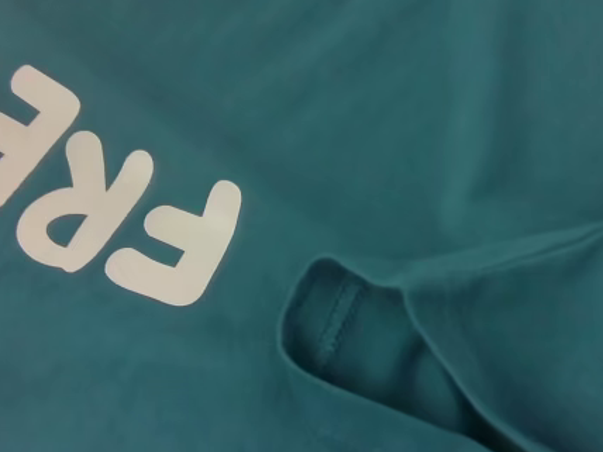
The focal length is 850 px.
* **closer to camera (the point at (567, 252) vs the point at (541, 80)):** The point at (567, 252)
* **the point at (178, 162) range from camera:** 306 mm
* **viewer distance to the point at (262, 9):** 332 mm
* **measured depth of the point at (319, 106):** 310 mm
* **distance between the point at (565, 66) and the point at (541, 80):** 11 mm
